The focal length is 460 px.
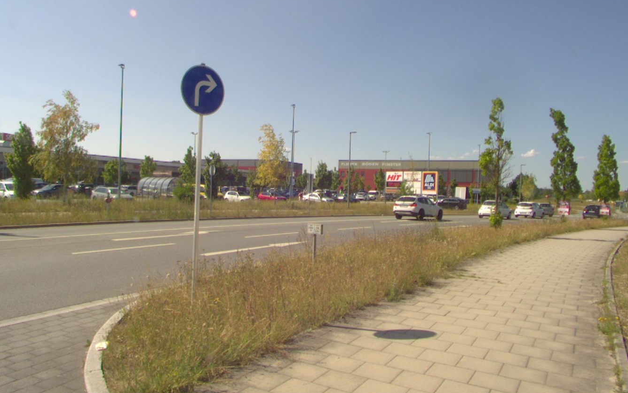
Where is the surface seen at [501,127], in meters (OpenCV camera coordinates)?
(7.79, -2.77, 20.03)

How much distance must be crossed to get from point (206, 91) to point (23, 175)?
28774 mm

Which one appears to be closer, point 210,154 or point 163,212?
point 163,212

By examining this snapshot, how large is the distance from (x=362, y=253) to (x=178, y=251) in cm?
469

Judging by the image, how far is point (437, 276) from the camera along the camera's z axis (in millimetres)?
8571

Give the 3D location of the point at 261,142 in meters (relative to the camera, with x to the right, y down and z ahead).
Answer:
(-4.57, -4.43, 39.24)

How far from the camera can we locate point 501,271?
9997 millimetres

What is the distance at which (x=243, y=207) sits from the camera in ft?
97.7

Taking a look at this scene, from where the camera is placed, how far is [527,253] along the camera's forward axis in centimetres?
1393

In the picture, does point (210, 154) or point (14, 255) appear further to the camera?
point (210, 154)

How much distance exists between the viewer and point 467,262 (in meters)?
11.1

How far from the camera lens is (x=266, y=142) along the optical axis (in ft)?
131

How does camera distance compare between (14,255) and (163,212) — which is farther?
(163,212)

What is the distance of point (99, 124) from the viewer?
25.4 m

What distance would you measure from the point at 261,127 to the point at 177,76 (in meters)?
33.9

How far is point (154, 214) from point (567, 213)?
24.9 m

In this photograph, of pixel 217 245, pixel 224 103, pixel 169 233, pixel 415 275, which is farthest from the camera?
pixel 169 233

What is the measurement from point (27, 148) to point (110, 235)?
19329mm

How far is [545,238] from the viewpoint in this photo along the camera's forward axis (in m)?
20.1

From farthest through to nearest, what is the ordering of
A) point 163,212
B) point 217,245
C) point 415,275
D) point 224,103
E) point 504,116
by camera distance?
point 163,212 > point 504,116 > point 217,245 > point 415,275 > point 224,103

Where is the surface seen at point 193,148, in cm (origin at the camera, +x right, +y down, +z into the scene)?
(-1523, -579, 5706)

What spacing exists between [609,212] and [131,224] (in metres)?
36.5

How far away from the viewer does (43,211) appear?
18791 mm
